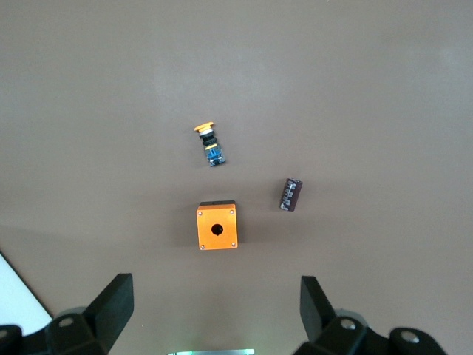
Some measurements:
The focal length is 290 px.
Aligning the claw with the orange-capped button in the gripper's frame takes 3.7 cm left and 7.7 cm up.
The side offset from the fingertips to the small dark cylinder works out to 11.7 cm right.
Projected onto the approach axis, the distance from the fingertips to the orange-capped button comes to 37.7 cm.
